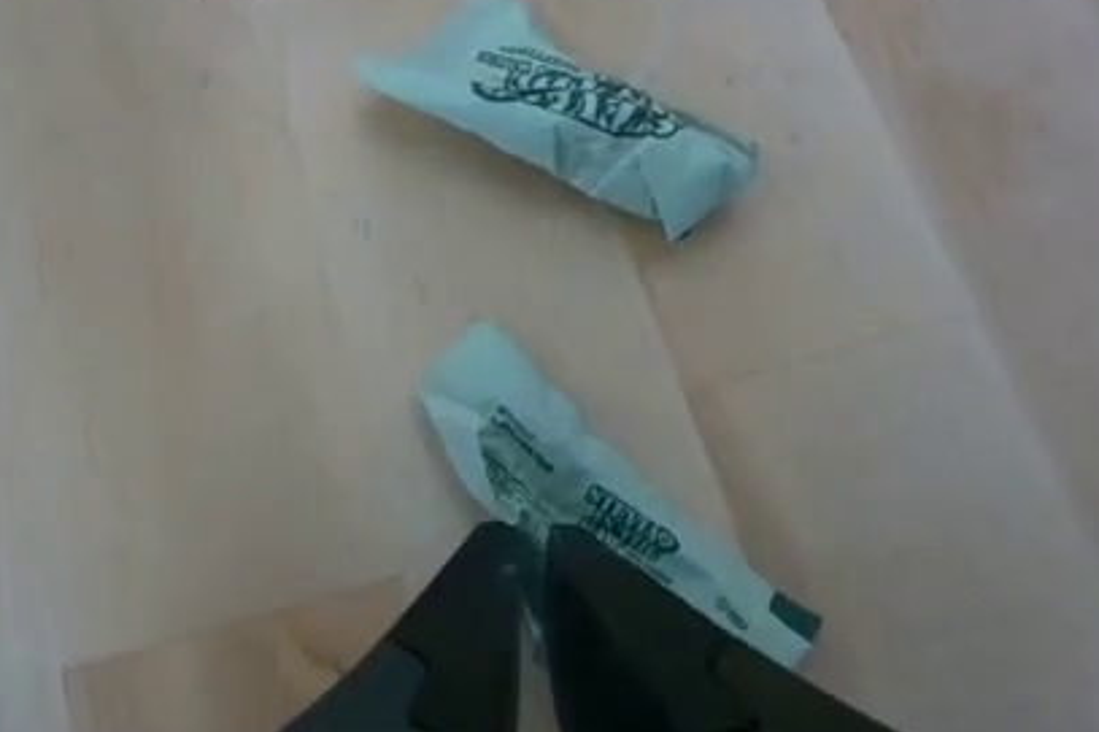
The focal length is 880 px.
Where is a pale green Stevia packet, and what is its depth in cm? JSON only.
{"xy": [490, 79], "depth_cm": 12.6}
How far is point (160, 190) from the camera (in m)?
0.13
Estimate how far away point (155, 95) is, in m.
0.13
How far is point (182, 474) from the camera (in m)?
0.11
